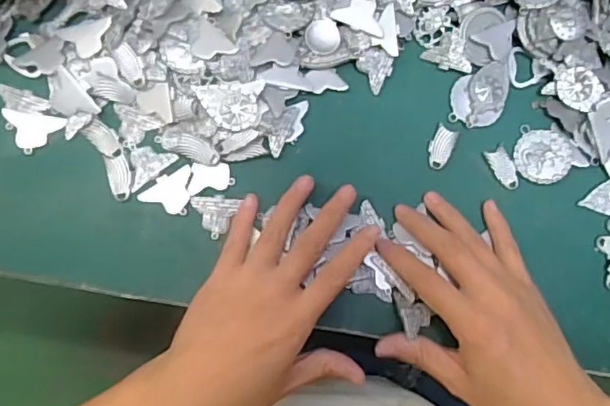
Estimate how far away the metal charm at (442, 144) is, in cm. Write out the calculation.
Edges: (451, 130), (431, 168)
Actual size ≈ 2.9 cm
Size in the image = √((451 - 431)² + (168 - 130)²) = 43 px
Focal length ≈ 580 px
Depth = focal length × actual size / size in the image = 580 × 2.9 / 43 = 39.1 cm
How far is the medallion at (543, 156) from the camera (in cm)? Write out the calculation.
Edges: (512, 157), (573, 157)
Actual size ≈ 4.1 cm
Size in the image = 573 - 512 = 61 px
Depth = focal length × actual size / size in the image = 580 × 4.1 / 61 = 39.0 cm
